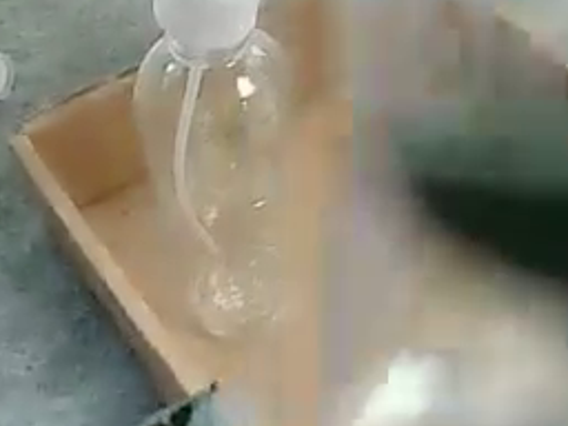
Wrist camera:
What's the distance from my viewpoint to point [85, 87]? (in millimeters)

Around 377 millimeters.

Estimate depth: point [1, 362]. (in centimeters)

I'd say 29 centimeters.

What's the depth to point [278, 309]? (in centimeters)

30 centimeters or so.

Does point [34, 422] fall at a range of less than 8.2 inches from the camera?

no

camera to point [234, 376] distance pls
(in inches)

I'd say 11 inches.

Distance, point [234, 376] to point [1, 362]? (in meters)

Around 0.07 meters.

